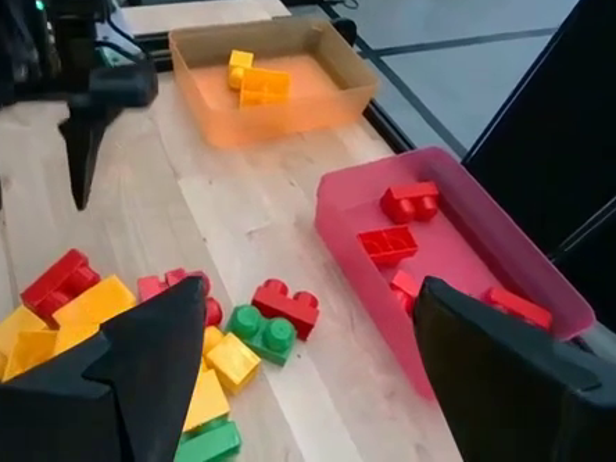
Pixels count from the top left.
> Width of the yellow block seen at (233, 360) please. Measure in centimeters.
4.1 centimetres
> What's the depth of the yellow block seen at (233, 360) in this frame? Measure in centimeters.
38.5 centimetres
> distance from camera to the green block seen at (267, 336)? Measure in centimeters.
40.1 centimetres
